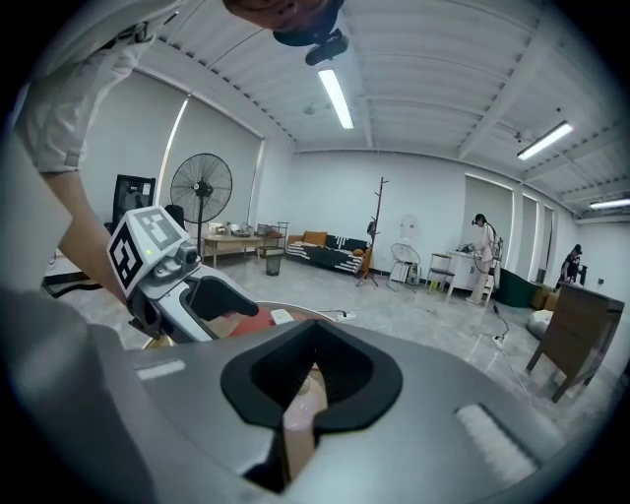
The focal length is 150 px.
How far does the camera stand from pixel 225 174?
4.955 ft

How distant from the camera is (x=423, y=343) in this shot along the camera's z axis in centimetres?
99.3

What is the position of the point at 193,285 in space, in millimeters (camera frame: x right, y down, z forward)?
(-169, 52, 166)

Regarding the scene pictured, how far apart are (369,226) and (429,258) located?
1.68m

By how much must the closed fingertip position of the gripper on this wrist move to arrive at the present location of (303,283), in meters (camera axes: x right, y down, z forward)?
(-0.180, 0.447, 1.934)

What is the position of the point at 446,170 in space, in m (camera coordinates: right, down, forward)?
(2.794, -1.676, 2.398)

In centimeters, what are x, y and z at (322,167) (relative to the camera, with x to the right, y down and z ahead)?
(13.0, -198.5, 341.1)

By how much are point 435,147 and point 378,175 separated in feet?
4.78

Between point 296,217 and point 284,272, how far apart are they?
179.4 centimetres

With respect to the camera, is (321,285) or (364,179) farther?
(364,179)

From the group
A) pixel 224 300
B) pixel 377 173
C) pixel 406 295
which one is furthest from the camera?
pixel 377 173

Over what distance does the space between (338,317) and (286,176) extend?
350.5 centimetres

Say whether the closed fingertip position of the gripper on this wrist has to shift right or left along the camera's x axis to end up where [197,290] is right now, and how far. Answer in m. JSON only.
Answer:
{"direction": "left", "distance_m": 0.163}

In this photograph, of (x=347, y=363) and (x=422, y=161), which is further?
(x=422, y=161)

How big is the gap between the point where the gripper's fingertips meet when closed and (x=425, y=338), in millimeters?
1572

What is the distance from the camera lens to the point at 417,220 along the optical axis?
2.71 meters

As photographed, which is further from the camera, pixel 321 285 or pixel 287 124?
pixel 287 124

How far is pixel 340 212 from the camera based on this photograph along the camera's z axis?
3.35 metres

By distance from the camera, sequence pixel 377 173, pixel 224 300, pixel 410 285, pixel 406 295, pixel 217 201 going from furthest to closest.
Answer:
pixel 377 173 > pixel 410 285 > pixel 406 295 > pixel 217 201 > pixel 224 300

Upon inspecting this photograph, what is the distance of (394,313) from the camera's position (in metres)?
1.50

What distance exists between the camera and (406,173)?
273.1cm

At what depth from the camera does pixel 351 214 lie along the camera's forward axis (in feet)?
10.67

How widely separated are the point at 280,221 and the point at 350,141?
8.639 feet

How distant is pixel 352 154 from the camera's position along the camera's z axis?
10.234 feet

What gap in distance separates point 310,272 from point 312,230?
52.68 inches

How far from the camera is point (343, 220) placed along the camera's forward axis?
131.55 inches

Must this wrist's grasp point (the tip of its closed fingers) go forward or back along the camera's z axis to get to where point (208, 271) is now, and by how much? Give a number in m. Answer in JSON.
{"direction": "forward", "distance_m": 0.084}
